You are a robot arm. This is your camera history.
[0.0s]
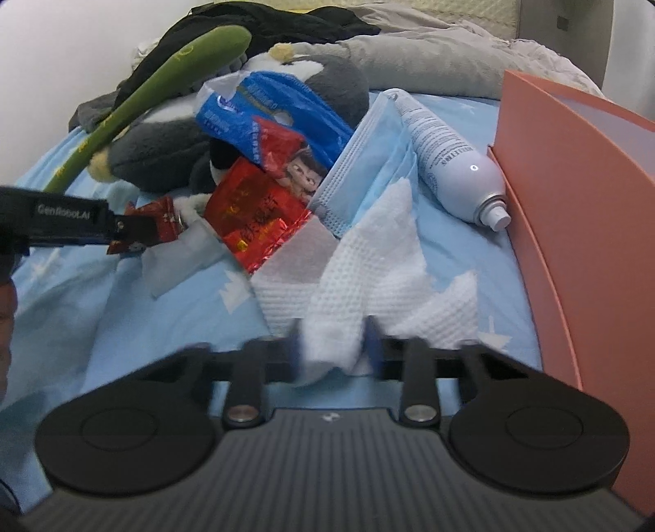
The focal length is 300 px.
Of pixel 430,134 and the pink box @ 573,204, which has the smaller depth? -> the pink box @ 573,204
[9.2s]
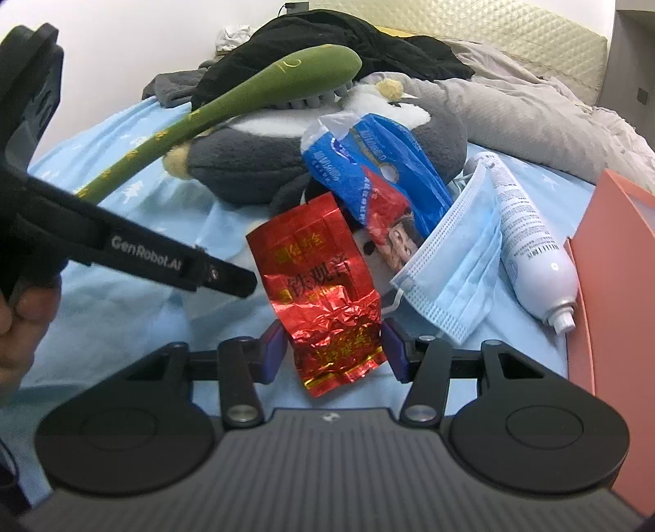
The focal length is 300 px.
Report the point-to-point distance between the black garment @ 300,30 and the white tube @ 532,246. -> 50.4 cm
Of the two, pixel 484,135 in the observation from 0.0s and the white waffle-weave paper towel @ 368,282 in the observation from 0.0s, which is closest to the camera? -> the white waffle-weave paper towel @ 368,282 in the observation from 0.0s
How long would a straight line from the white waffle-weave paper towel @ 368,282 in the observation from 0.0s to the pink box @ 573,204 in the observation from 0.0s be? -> 12.3 cm
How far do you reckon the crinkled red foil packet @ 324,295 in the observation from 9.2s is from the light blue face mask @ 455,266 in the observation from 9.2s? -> 10.4 cm
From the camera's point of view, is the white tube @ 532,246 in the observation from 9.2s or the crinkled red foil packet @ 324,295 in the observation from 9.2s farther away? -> the white tube
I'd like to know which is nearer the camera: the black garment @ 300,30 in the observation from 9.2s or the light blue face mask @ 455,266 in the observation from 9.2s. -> the light blue face mask
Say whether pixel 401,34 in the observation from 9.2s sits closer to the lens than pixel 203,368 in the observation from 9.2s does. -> no
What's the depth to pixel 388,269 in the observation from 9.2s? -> 19.4 cm
